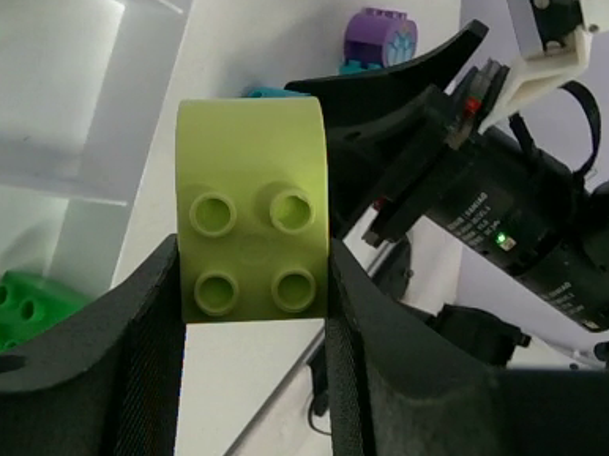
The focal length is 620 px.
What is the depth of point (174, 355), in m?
0.119
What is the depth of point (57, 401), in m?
0.056
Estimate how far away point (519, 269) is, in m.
0.296
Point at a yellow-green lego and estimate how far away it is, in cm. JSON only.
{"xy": [251, 153], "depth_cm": 13.1}
